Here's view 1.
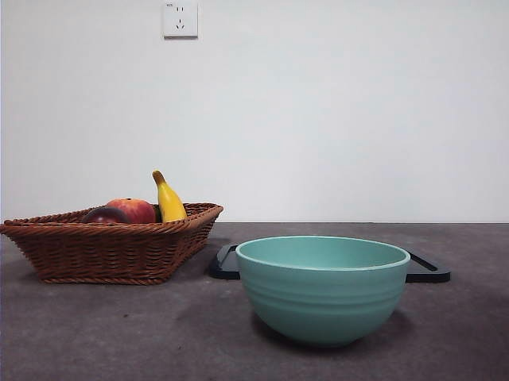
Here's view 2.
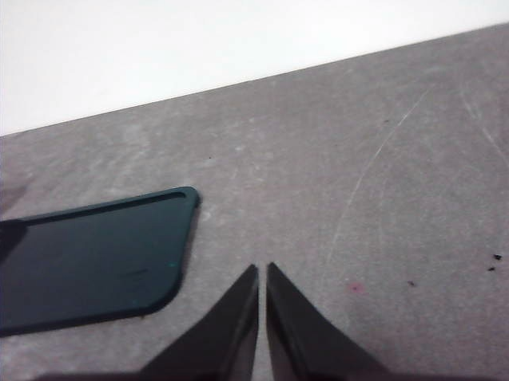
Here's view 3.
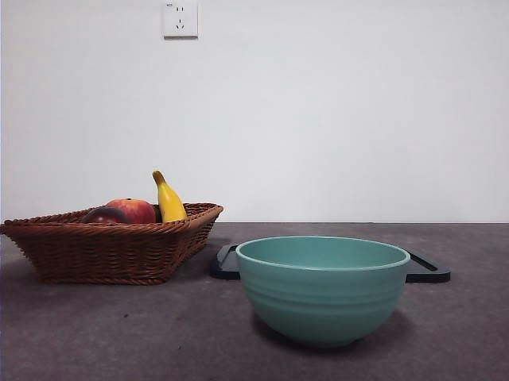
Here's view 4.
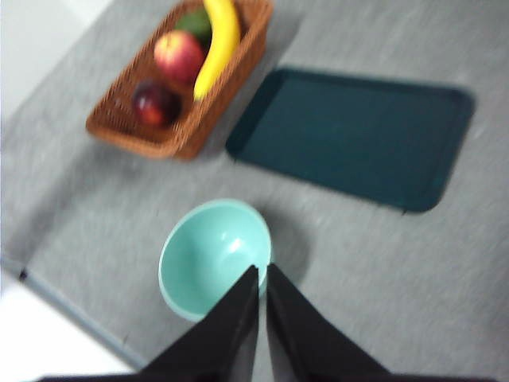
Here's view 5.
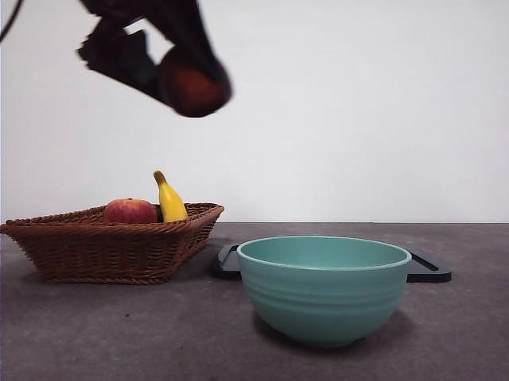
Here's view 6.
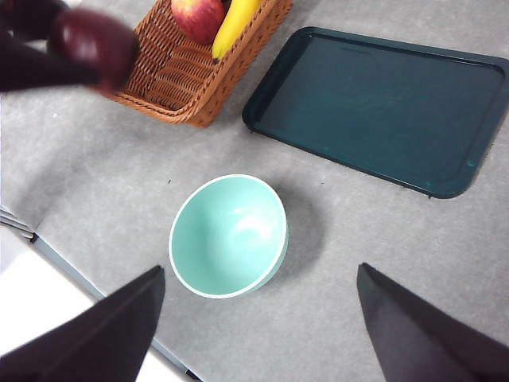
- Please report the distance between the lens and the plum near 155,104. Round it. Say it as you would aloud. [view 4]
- fifty centimetres
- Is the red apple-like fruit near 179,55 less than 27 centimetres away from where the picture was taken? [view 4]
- no
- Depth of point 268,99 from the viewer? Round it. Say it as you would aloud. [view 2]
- fifty-nine centimetres
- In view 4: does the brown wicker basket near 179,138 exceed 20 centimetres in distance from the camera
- yes
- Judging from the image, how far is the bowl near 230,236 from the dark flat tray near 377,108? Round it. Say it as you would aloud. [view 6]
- twenty-one centimetres
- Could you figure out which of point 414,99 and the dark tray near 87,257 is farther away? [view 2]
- point 414,99
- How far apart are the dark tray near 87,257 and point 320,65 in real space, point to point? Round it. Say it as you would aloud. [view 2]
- fifty-two centimetres
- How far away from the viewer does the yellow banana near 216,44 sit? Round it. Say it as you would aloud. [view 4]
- fifty-one centimetres
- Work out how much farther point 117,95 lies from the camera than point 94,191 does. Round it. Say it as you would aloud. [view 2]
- twenty-six centimetres
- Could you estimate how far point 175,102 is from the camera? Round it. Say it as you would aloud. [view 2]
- sixty-nine centimetres
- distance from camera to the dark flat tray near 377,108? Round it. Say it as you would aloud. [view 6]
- thirty-nine centimetres
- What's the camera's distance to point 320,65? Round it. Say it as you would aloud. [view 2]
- sixty-seven centimetres
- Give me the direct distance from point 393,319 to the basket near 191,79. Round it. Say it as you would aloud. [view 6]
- forty-eight centimetres
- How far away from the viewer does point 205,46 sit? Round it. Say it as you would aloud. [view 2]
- sixty-six centimetres
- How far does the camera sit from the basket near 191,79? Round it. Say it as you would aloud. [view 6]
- fifty-one centimetres
